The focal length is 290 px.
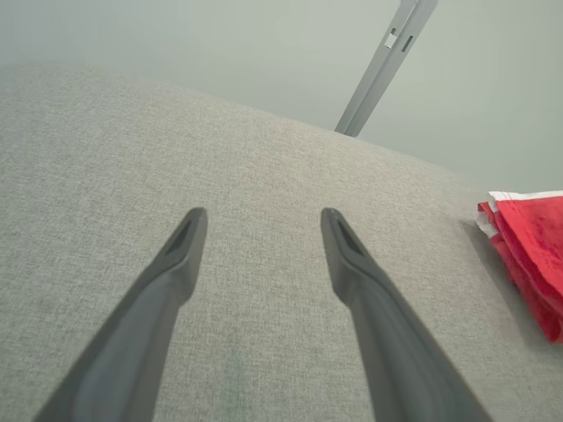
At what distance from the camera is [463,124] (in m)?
0.79

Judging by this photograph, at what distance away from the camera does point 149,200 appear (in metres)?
0.21

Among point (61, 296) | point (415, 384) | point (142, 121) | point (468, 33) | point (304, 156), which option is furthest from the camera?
point (468, 33)

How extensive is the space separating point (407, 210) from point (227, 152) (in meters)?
0.20

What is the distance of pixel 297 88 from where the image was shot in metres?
0.68

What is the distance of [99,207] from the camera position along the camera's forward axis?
0.614 ft

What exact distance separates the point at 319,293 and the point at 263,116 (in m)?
0.27

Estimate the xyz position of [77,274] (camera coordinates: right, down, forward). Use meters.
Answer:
(-0.117, 0.036, 0.153)

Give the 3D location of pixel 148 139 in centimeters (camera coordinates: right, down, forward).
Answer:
(-12.4, -6.7, 25.5)

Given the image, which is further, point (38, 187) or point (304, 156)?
point (304, 156)

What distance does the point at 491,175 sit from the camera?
36.21 inches

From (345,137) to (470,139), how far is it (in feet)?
1.94

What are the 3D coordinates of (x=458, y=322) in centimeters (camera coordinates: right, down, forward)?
(13.6, 8.6, 23.1)

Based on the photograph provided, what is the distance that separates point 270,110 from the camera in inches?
27.76

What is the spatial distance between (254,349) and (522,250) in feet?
0.84

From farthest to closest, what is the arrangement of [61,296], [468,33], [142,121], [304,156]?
[468,33] > [304,156] > [142,121] > [61,296]

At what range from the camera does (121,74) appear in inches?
13.59

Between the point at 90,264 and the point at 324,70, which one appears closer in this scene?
the point at 90,264

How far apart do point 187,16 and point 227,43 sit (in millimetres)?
94

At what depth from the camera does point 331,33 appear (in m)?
0.60

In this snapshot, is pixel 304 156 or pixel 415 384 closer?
pixel 415 384

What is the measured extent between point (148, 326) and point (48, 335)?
115mm

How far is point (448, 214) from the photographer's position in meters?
0.35
